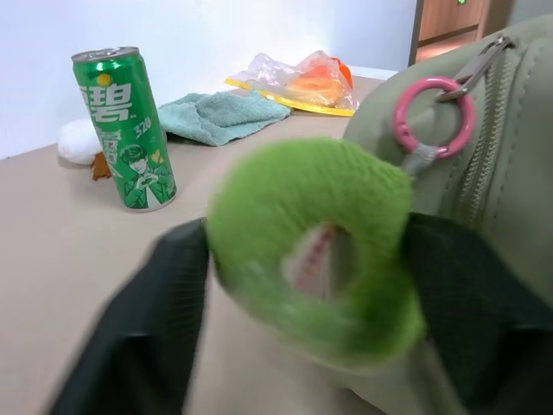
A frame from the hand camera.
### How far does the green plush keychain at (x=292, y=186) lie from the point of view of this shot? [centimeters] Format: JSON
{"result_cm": 9.1}

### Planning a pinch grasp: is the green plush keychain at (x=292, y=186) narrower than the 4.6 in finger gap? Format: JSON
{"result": true}

